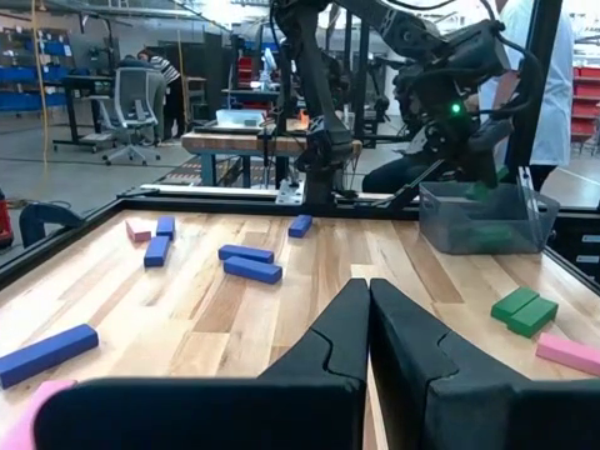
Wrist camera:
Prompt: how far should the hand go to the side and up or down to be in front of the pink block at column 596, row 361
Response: right: 23.2cm, down: 18.7cm

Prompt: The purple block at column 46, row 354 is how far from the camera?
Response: around 34.3cm

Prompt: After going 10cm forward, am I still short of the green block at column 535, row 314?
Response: yes

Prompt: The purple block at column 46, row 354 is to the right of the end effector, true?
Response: no

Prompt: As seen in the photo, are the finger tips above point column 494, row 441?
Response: yes

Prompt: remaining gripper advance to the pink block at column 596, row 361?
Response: around 21.1cm

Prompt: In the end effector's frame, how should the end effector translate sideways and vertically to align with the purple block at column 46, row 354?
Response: left: 25.6cm, down: 16.3cm

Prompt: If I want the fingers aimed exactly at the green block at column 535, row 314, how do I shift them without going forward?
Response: right: 21.1cm, down: 18.5cm

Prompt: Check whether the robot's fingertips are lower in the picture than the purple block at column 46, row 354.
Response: no

